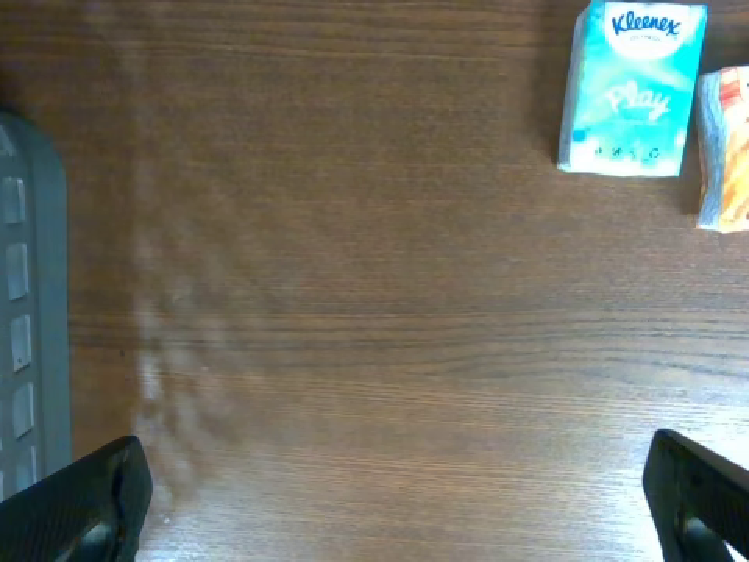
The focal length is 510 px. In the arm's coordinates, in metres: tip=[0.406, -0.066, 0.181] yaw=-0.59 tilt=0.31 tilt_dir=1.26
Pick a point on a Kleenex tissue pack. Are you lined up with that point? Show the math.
Kleenex tissue pack: pixel (637, 39)
Where the gripper would land: (429, 288)
Gap right in the image: about 0.092 m
Gap up in the image: about 0.122 m
Image right, in the arm's axes = (cos(yaw), sin(yaw)) = (cos(-0.59), sin(-0.59)) = (0.831, -0.556)
Image up, in the arm's axes = (-sin(yaw), cos(yaw)) = (0.556, 0.831)
Move = gap right * image right + gap up * image up = 0.092 * (0.831, -0.556) + 0.122 * (0.556, 0.831) = (0.144, 0.050) m
Goal = tip + move = (0.406, -0.066) + (0.144, 0.050) = (0.550, -0.016) m
Length of the move = sqrt(0.144^2 + 0.050^2) = 0.152 m
Lined up (within 0.02 m)? 0.152 >= 0.02, so no
